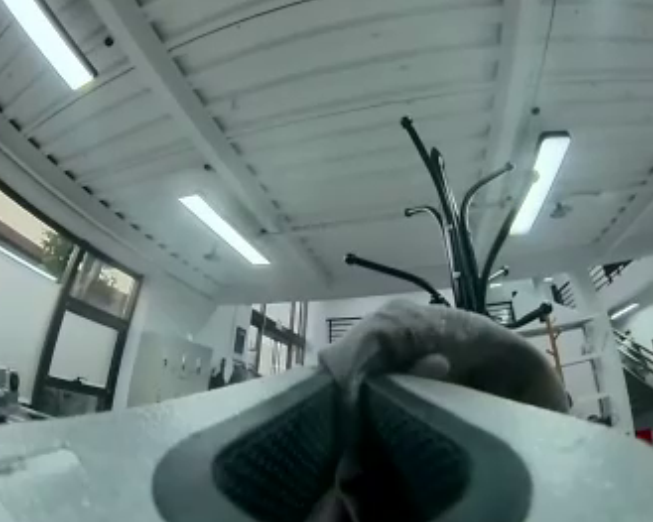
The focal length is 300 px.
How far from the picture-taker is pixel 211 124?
1848 millimetres

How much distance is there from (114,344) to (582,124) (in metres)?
5.211

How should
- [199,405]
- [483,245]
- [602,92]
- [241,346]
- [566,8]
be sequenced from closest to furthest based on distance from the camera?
[199,405], [566,8], [602,92], [483,245], [241,346]

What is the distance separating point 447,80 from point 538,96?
25.85 inches

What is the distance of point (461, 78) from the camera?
4.822ft

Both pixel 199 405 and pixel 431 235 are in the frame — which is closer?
pixel 199 405

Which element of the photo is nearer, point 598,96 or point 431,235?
point 598,96

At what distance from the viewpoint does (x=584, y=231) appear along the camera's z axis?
2864mm

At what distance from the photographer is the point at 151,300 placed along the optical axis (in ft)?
11.912

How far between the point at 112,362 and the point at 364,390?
4.223m

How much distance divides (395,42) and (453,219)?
137.3 cm

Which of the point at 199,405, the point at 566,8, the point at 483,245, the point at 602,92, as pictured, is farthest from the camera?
the point at 483,245

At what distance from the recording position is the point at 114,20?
105.6cm

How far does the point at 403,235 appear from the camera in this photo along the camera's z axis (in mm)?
3101

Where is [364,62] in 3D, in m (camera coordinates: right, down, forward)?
(0.197, -1.110, 1.445)

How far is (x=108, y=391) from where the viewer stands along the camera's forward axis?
10.103 ft

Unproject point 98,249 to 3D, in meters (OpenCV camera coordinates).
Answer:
(-2.719, -0.072, 3.160)

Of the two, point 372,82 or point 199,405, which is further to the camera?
point 372,82

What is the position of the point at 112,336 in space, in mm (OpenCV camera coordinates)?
(-2618, 974, 3305)

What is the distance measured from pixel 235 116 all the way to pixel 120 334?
313.4cm

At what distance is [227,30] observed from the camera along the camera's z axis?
4.267ft

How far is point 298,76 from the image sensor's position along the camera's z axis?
5.088ft

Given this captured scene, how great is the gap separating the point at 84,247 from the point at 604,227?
244.43 inches
